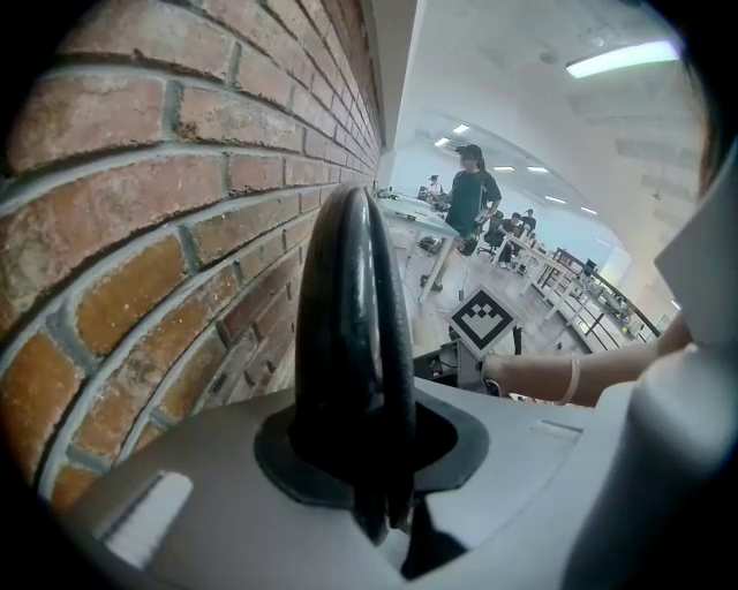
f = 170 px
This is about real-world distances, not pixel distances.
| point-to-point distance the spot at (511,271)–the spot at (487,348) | 194 inches |
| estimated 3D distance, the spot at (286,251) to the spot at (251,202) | 5 inches |
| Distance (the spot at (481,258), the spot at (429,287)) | 121 inches |
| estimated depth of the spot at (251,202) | 7 inches |
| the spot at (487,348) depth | 6 inches |
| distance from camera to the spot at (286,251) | 12 inches |
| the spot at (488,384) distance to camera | 7 inches |
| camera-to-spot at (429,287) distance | 63 inches |
